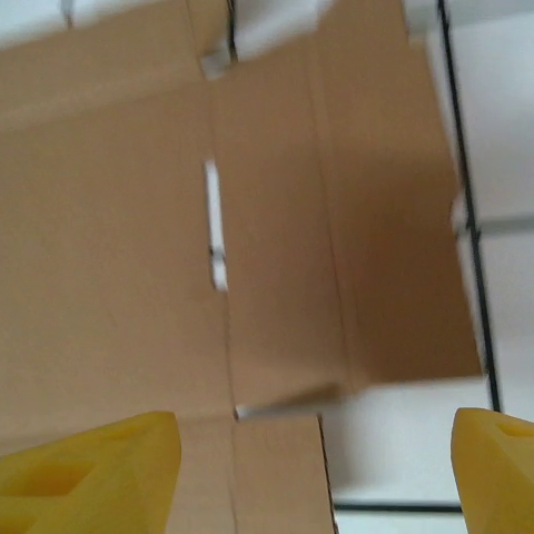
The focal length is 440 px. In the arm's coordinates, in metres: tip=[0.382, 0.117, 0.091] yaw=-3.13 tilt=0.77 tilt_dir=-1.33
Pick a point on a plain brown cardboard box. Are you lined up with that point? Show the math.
Plain brown cardboard box: at (89, 317)
Spot straight below the gripper: (359, 418)
Offset right in the image: about -0.120 m
Offset up in the image: about 0.044 m
Image right, in the arm's axes = (cos(yaw), sin(yaw)) = (cos(-3.13), sin(-3.13)) = (-1.000, -0.012)
Image up, in the arm's axes = (-sin(yaw), cos(yaw)) = (0.012, -1.000)
Move = offset right * image right + offset up * image up = -0.120 * (-1.000, -0.012) + 0.044 * (0.012, -1.000) = (0.121, -0.043) m
Target = tip + move = (0.382, 0.117) + (0.121, -0.043) = (0.503, 0.074) m
Length of the move = sqrt(0.121^2 + (-0.043)^2) = 0.128 m
Lined up (within 0.02 m)? 0.128 >= 0.02, so no
